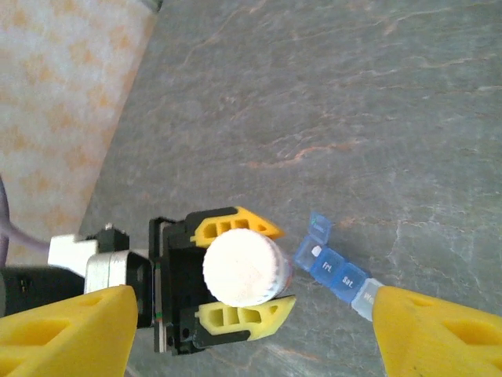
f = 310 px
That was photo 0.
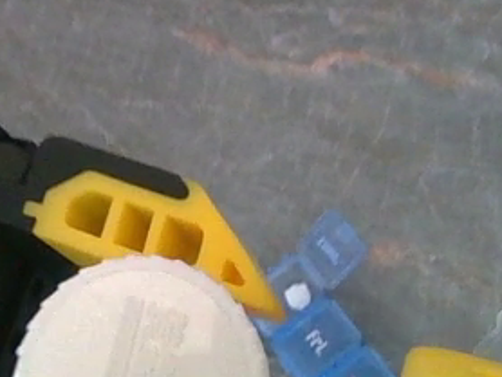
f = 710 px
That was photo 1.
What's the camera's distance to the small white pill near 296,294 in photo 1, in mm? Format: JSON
{"value_mm": 387}

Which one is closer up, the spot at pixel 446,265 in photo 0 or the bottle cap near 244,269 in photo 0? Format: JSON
{"value": "bottle cap near 244,269 in photo 0"}

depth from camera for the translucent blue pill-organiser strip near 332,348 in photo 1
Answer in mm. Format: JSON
{"value_mm": 366}

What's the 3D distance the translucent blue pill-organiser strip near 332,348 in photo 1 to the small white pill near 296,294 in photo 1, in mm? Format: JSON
{"value_mm": 35}

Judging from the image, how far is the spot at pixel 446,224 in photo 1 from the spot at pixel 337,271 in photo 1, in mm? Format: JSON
{"value_mm": 67}

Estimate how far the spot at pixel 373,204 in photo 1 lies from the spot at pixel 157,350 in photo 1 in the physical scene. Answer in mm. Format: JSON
{"value_mm": 292}

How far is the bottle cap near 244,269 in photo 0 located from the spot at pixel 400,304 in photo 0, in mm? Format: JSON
{"value_mm": 95}

